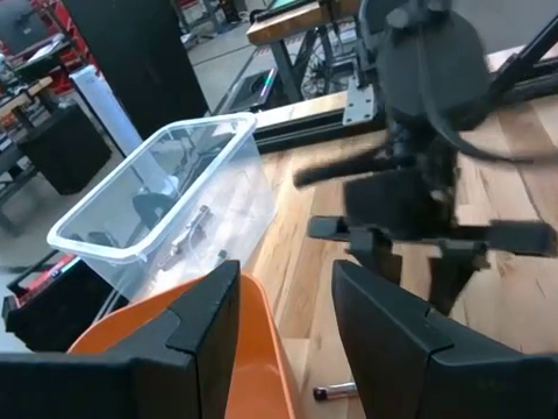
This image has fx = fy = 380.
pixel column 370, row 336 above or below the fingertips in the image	below
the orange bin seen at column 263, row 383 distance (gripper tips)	29.3 cm
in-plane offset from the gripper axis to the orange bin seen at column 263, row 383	left 0.5 cm; down 22.4 cm
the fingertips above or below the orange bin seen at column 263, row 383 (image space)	above
